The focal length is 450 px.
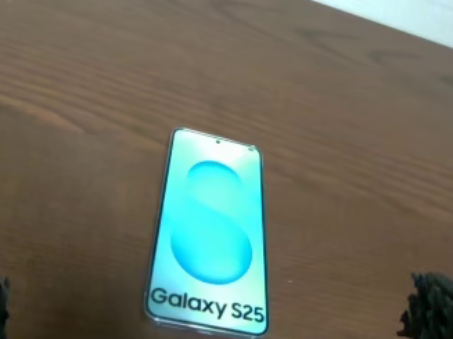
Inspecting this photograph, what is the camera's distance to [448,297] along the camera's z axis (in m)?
0.084

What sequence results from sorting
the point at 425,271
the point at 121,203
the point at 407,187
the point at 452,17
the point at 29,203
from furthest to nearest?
the point at 452,17 → the point at 407,187 → the point at 425,271 → the point at 121,203 → the point at 29,203

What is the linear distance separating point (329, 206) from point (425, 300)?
25.5 cm

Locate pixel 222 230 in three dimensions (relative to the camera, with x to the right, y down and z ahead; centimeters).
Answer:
(-0.3, 3.7, 28.3)

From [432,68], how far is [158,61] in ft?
1.256

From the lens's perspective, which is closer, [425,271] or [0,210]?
[0,210]

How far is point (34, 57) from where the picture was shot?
338 millimetres

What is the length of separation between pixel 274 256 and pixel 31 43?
0.819 ft

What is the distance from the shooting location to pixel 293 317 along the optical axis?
270 mm

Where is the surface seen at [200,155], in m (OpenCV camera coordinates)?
(-0.019, -0.010, 0.319)

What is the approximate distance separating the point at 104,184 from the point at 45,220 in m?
0.045

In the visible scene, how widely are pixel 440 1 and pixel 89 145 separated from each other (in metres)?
0.539

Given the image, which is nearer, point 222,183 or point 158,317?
point 158,317

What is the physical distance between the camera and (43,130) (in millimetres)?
295

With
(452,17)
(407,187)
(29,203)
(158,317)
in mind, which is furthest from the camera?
(452,17)

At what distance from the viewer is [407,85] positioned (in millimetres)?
529

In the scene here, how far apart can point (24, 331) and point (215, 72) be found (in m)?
0.270

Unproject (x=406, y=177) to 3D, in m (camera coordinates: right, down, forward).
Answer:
(0.158, 0.007, 0.403)

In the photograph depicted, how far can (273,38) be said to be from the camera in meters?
0.492

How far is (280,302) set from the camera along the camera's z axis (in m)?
0.274

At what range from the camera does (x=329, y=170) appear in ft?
1.219

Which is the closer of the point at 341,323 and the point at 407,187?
the point at 341,323

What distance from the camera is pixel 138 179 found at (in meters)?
0.297
